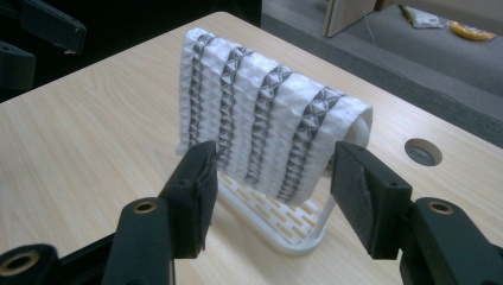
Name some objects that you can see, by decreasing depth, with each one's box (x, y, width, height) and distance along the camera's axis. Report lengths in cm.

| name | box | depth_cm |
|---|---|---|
| white plastic packet | [400, 6, 42, 22] | 182.1 |
| striped towel | [177, 28, 196, 176] | 17.5 |

